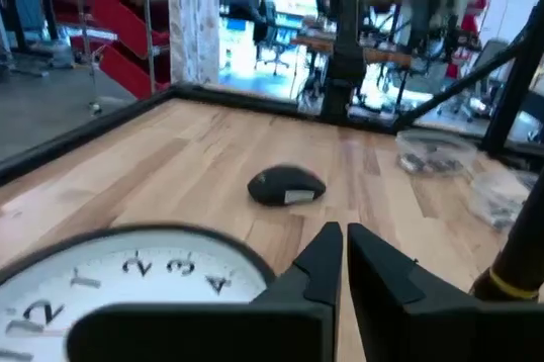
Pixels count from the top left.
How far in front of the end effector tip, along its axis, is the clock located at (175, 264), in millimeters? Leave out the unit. 141
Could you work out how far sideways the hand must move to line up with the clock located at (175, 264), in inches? 5.1 to the left
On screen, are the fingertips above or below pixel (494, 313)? above
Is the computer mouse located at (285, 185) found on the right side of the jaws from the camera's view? no
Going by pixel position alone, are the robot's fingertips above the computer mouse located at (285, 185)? no
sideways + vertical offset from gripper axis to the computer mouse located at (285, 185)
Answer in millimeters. 50 to the left; 91 down
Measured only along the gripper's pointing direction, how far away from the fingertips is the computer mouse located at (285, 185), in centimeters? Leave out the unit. 29.8
